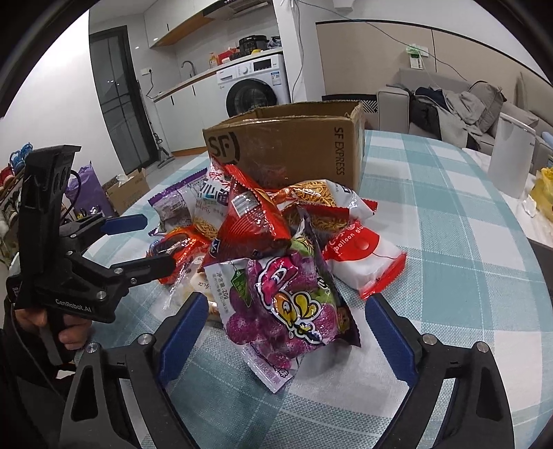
> how much farther is the spot at <446, 325> compared to the spot at <329, 415>
[inches] Answer in a sentence.
Along the optical axis, the spot at <446, 325> is offset behind the spot at <329, 415> by 1.0 inches.
> In this image, is the spot at <376, 287> over 3.7 inches away from the camera?
Yes.
> the spot at <299, 396> or the spot at <384, 165> nearer to camera
Answer in a sentence.
Between the spot at <299, 396> and the spot at <384, 165>, the one closer to the camera is the spot at <299, 396>.
> Please tell me the depth of the spot at <402, 322> as seen from the camera. [inches] Answer in a sentence.
From where the picture was taken, the spot at <402, 322> is about 3.1 inches away.
